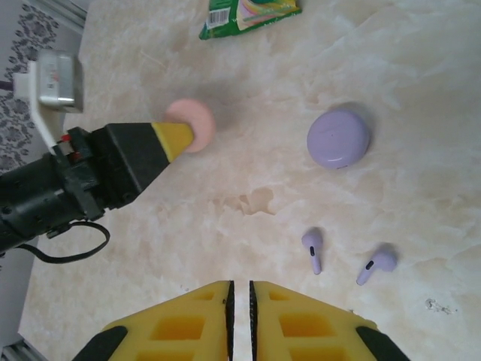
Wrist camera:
**If the round lilac charging case seen at column 338, row 137 slid sideways at a constant speed, which way, right or left, would get it out of the photo later?
A: right
B: left**
B

**If this photo were printed on thin paper and viewed from the printed side, on which side would the round lilac charging case seen at column 338, row 137 be: left or right?
A: left
B: right**
B

